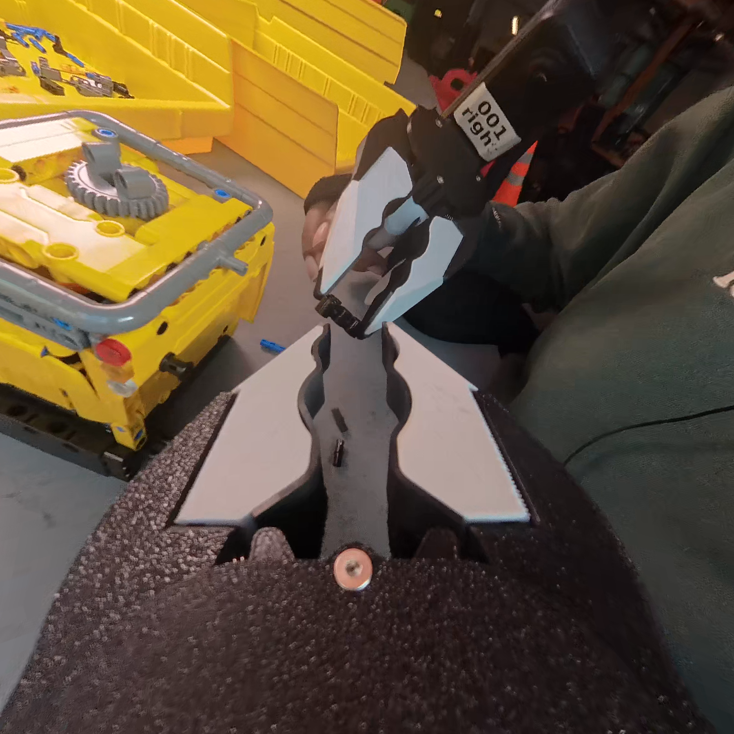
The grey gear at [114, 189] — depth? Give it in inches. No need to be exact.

4 inches

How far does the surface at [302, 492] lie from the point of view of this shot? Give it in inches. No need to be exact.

3 inches

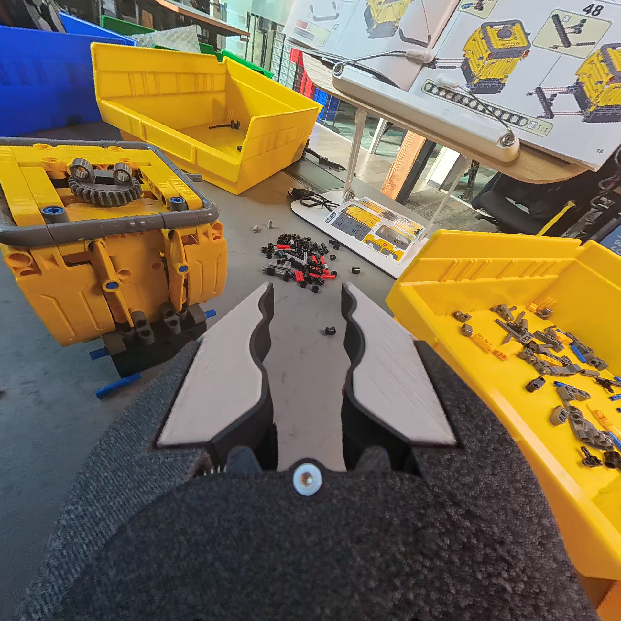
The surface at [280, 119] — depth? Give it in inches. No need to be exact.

14 inches

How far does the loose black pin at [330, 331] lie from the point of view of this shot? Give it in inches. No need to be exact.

9 inches

